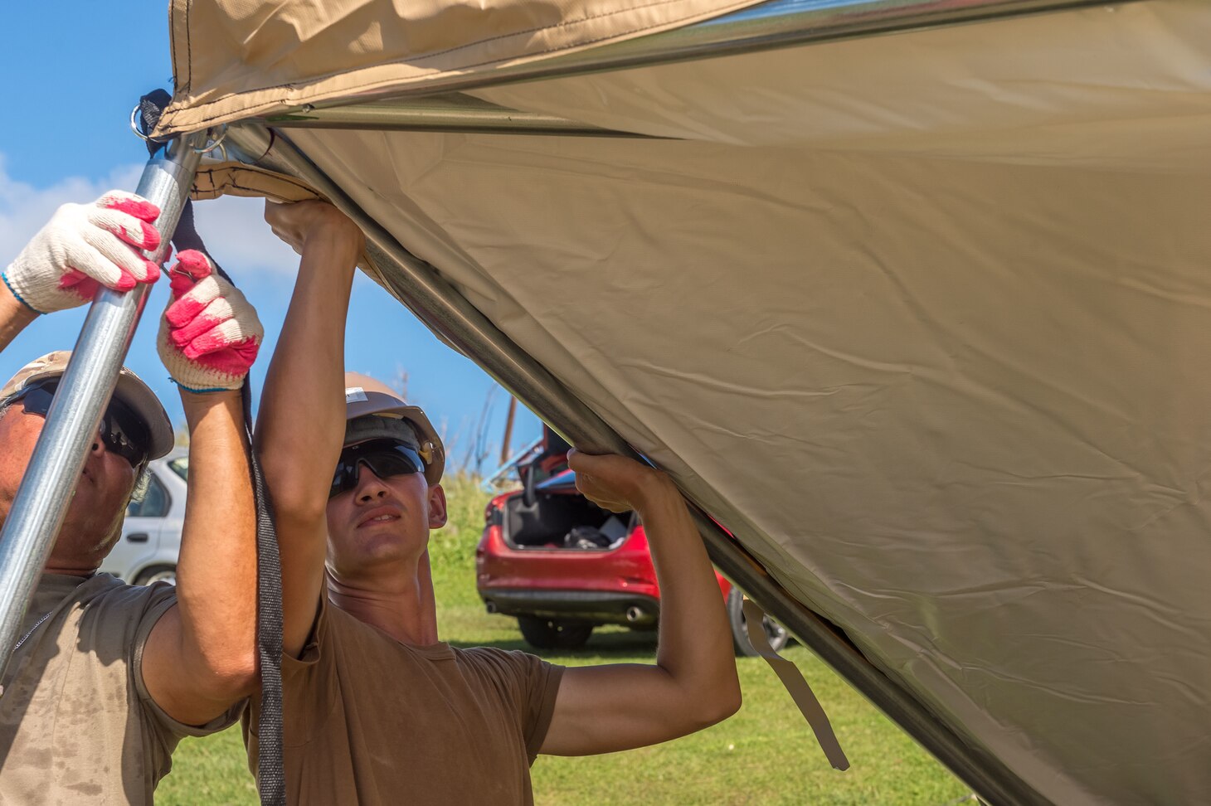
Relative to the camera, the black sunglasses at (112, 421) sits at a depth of 2.397 meters.
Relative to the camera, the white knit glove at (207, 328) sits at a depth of 2.071 meters.
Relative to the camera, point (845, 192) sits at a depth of 2.128 meters.
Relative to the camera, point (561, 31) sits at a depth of 1.817 meters.
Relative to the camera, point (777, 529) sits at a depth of 2.571 meters.
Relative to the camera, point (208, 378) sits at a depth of 2.097 meters.
